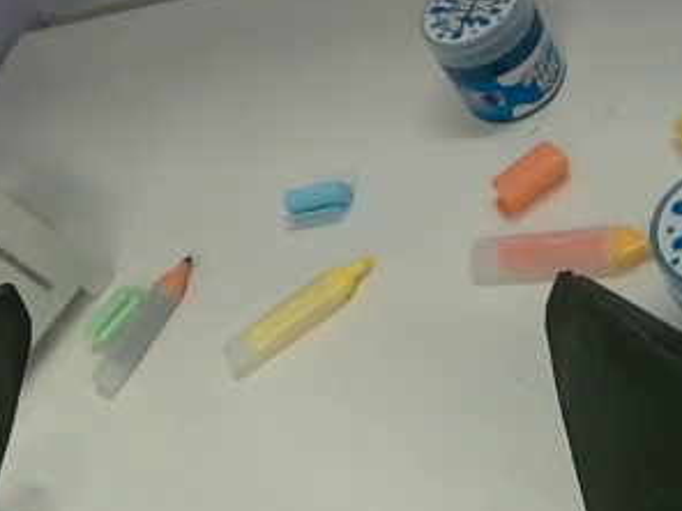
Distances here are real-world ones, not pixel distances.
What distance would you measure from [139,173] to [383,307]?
0.285 meters

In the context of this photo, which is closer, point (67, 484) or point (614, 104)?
point (614, 104)

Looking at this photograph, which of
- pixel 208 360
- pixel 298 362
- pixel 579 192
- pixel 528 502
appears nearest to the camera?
pixel 528 502

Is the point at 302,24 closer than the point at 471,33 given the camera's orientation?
No

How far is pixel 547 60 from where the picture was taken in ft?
1.699

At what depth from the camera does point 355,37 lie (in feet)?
2.175

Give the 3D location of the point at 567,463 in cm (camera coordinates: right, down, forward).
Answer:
(10.0, 9.2, 41.4)

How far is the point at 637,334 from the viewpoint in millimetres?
114

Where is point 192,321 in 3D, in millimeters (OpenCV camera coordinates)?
(-96, 41, 589)

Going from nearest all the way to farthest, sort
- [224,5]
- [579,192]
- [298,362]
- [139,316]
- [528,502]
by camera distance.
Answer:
[528,502] → [579,192] → [298,362] → [139,316] → [224,5]

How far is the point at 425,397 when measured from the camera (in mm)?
470

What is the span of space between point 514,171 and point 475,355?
4.10 inches

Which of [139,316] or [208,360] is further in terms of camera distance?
[139,316]

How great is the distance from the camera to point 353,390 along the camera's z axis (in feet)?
1.625

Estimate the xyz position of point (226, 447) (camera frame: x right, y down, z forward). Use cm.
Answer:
(-6.4, 10.7, 51.8)

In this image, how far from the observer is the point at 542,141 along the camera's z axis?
20.50 inches

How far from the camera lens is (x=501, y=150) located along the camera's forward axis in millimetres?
532

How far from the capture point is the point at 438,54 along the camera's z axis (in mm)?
513

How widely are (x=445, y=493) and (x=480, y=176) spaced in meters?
0.186

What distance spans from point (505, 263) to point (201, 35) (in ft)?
1.367

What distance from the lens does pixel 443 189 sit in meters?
0.540

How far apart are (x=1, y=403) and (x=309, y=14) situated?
0.613 meters

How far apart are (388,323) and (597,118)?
0.164m
